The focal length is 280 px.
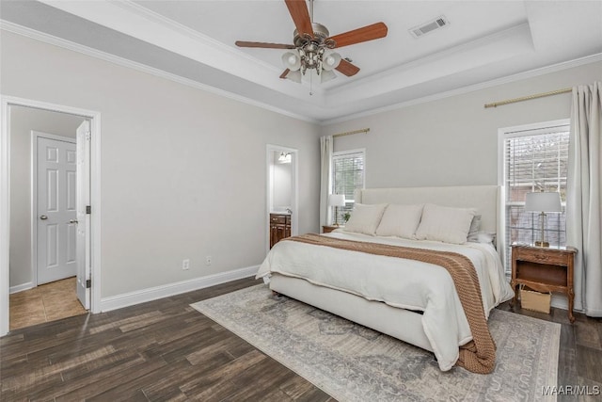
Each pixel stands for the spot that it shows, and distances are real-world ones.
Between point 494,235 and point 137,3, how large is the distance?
4.53 metres

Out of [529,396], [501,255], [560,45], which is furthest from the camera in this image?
[501,255]

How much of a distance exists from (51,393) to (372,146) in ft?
15.4

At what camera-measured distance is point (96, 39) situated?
2.71 meters

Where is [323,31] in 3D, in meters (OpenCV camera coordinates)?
(0.18, -1.34, 2.26)

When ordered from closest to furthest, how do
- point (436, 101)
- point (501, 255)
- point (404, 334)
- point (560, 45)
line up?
1. point (404, 334)
2. point (560, 45)
3. point (501, 255)
4. point (436, 101)

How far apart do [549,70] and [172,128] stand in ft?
14.7

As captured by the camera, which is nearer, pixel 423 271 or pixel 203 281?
pixel 423 271

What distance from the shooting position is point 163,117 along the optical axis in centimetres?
346

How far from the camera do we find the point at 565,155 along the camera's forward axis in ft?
10.6

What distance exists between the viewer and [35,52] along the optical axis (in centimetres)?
263

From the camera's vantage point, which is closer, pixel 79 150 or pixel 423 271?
pixel 423 271

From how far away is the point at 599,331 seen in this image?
2.54 m

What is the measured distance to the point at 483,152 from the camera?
12.2ft

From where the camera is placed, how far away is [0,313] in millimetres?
2494

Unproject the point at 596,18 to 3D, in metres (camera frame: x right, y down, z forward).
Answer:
(2.50, -1.54, 2.41)

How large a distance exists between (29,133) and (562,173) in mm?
6685

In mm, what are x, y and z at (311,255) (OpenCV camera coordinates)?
(111, 559, 2916)

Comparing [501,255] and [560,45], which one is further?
[501,255]

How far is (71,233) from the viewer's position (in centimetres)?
441

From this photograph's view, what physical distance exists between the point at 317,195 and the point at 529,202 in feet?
11.0

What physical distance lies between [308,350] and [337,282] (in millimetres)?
639

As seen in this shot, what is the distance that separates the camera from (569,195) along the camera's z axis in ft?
10.0
